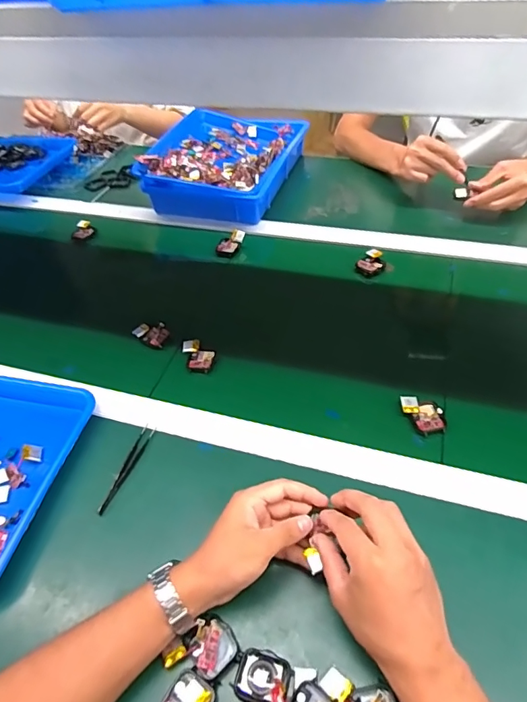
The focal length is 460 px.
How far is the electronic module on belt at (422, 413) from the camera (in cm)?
55.0
